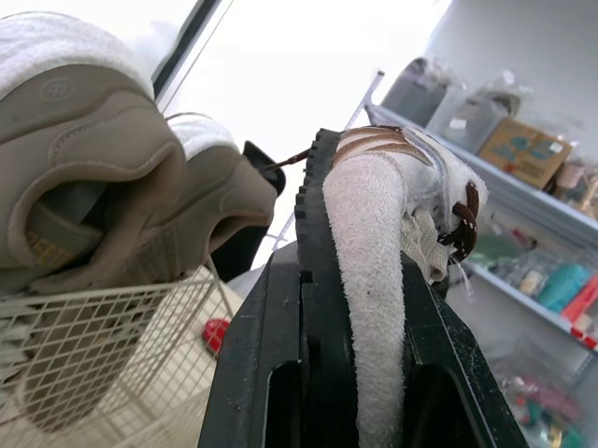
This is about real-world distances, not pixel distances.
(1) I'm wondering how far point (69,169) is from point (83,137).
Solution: ~0.014 metres.
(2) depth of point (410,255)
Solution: ~0.100 metres.
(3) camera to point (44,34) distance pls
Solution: ~0.172 metres.
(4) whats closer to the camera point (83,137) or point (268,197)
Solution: Point (83,137).
